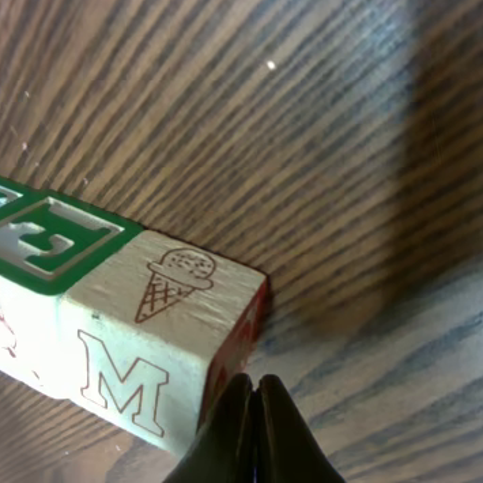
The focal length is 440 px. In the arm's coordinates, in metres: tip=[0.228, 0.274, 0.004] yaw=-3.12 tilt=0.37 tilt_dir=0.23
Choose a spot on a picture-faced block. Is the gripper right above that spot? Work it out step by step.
Picture-faced block: pixel (165, 304)
Spot straight below the gripper: (274, 352)
Gap right in the picture ≈ -0.015 m
Gap up in the picture ≈ 0.024 m
Picture right, in the arm's axes = (cos(yaw), sin(yaw)) = (cos(-3.12), sin(-3.12)) = (-1.000, -0.022)
Picture up, in the arm's axes = (-sin(yaw), cos(yaw)) = (0.022, -1.000)
Move = gap right × picture right + gap up × picture up = -0.015 × (-1.000, -0.022) + 0.024 × (0.022, -1.000) = (0.016, -0.024) m
Target = tip + move = (0.228, 0.274) + (0.016, -0.024) = (0.244, 0.250) m
Length of the move = √(0.016² + (-0.024)²) = 0.029 m
Lined up (within 0.02 m)? 0.029 ≥ 0.02, so no
